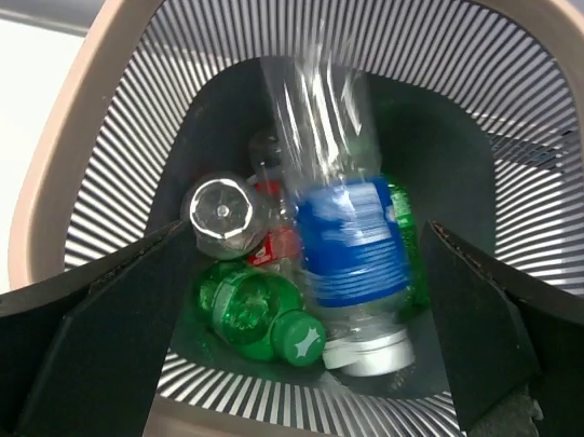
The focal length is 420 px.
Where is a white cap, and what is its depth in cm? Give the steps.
Position in the image: (379, 356)
Endpoints: (324, 362), (412, 349)
Size in pixels = sqrt((412 - 324)^2 + (362 - 349)^2) = 89 px
Physical size ≈ 5.7 cm
Distance = focal length * physical size / size in pixels = 420 * 5.7 / 89 = 26.9 cm
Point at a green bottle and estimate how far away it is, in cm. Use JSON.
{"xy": [252, 306], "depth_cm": 27.3}
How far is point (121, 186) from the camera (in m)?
0.23
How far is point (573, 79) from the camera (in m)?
0.22
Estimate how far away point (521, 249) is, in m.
0.25
